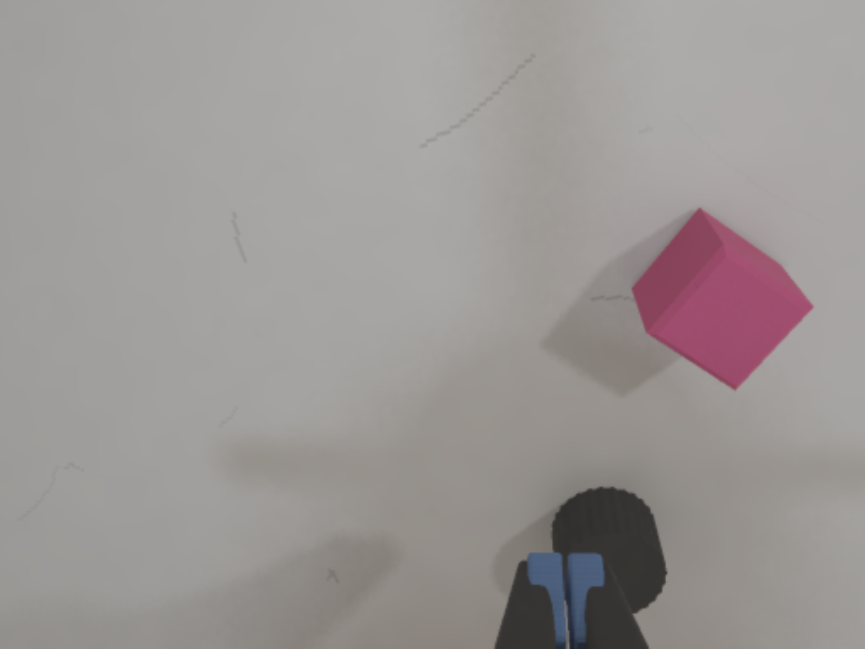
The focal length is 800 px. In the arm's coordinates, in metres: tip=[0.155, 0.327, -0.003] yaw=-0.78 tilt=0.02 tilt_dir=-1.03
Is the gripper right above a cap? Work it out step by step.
Cap: at (614, 536)
Spot straight below the gripper: (550, 426)
Offset right in the image ≈ 0.013 m
Offset up in the image ≈ -0.016 m
Image right, in the arm's axes = (cos(yaw), sin(yaw)) = (cos(-0.78), sin(-0.78)) = (0.711, -0.703)
Image up, in the arm's axes = (-sin(yaw), cos(yaw)) = (0.703, 0.711)
Move = offset right * image right + offset up * image up = 0.013 * (0.711, -0.703) + (-0.016) * (0.703, 0.711) = (-0.002, -0.021) m
Target = tip + move = (0.155, 0.327) + (-0.002, -0.021) = (0.153, 0.306) m
Distance to move = sqrt((-0.002)^2 + (-0.021)^2) = 0.021 m
Lined up (within 0.02 m)? 0.021 >= 0.02, so no
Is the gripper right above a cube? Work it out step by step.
Cube: at (718, 299)
Spot straight below the gripper: (550, 426)
Offset right in the image ≈ 0.027 m
Offset up in the image ≈ 0.042 m
Image right, in the arm's axes = (cos(yaw), sin(yaw)) = (cos(-0.78), sin(-0.78)) = (0.711, -0.703)
Image up, in the arm's axes = (-sin(yaw), cos(yaw)) = (0.703, 0.711)
Move = offset right * image right + offset up * image up = 0.027 * (0.711, -0.703) + 0.042 * (0.703, 0.711) = (0.049, 0.011) m
Target = tip + move = (0.155, 0.327) + (0.049, 0.011) = (0.204, 0.338) m
Distance to move = sqrt(0.049^2 + 0.011^2) = 0.050 m
Lined up (within 0.02 m)? 0.050 >= 0.02, so no
